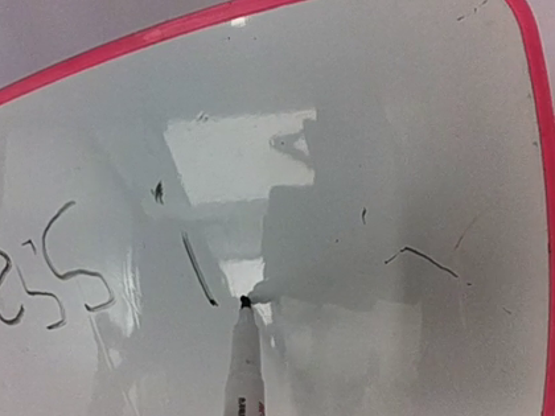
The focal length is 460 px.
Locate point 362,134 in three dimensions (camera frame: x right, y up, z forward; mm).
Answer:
(25, 21, 129)

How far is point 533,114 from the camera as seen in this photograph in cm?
11.8

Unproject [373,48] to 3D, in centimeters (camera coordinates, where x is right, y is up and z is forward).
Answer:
(2.7, 4.5, 12.2)

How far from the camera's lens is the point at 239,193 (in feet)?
0.46

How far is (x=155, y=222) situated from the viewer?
0.15 metres

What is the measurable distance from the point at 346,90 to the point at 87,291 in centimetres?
11.4

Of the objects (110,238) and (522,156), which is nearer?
(522,156)

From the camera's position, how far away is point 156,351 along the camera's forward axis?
158 millimetres

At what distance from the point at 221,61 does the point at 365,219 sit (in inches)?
2.50

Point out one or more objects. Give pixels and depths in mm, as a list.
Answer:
- marker (245,374): 109 mm

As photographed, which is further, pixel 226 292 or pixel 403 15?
pixel 226 292

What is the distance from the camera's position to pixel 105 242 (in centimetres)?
15.0

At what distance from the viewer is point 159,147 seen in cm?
13.9

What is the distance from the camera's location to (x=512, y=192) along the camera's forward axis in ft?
0.41

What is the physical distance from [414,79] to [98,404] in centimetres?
17.2

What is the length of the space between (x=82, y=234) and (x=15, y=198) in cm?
3.3

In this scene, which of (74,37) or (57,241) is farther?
(74,37)

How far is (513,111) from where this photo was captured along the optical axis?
11.9 centimetres
